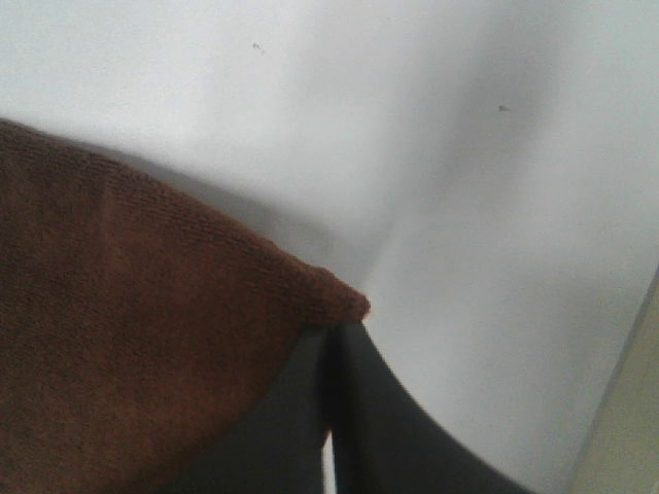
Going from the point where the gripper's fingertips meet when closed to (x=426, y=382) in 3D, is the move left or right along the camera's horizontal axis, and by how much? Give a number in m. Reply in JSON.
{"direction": "right", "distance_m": 0.036}

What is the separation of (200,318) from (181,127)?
61 millimetres

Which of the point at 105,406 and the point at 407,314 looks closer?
the point at 105,406

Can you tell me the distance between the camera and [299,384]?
0.088m

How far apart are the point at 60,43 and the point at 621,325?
8.58 inches

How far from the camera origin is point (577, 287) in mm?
194

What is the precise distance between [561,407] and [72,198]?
0.190 m

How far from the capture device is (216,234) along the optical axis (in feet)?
0.481

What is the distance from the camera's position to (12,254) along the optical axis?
0.155 meters

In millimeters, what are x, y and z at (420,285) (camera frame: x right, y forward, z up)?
(33, 185, -20)

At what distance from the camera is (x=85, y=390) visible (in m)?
0.155

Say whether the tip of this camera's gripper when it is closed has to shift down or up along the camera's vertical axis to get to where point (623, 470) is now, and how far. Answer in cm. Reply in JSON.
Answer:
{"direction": "down", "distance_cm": 6.1}

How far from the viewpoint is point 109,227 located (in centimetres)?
15.2

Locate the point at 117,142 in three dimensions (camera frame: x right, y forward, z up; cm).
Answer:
(-6.6, 16.2, 2.7)

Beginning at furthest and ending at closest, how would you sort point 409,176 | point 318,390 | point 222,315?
point 409,176 > point 222,315 > point 318,390

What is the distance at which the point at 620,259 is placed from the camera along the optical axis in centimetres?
19.5

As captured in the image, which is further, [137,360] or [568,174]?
[568,174]

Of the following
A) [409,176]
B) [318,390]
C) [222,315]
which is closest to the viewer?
[318,390]

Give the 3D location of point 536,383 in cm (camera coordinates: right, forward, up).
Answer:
(7.9, 19.9, -5.9)

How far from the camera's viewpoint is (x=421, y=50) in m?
0.172

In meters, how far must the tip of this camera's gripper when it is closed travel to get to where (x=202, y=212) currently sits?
0.058

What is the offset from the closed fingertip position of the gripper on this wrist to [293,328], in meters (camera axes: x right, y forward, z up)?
(-0.010, 0.018, 0.004)

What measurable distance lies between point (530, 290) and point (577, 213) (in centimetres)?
3.3

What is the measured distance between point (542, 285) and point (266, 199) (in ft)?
0.350

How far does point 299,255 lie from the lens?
0.177 meters

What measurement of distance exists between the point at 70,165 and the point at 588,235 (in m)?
0.177

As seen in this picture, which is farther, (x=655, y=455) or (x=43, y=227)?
(x=655, y=455)
